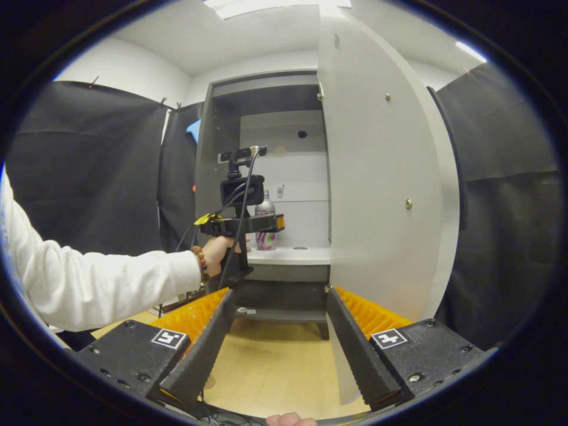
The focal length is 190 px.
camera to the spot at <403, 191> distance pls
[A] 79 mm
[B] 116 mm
[B] 116 mm
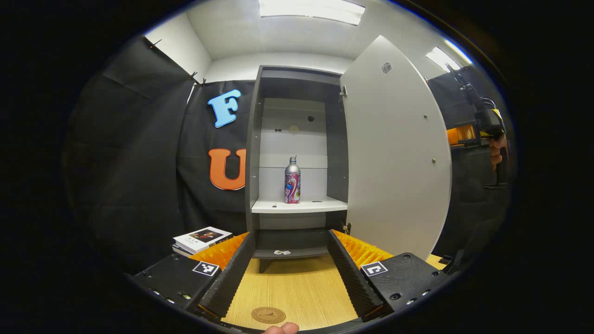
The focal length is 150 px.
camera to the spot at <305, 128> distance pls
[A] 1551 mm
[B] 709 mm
[B] 709 mm
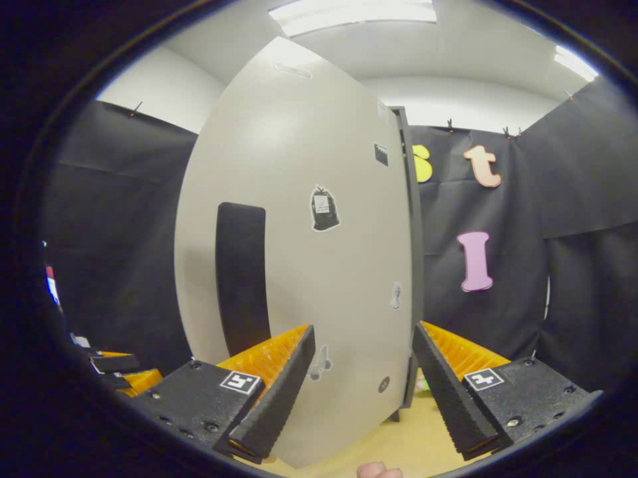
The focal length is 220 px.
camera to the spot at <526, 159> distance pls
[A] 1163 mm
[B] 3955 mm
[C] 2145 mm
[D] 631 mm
[D] 631 mm
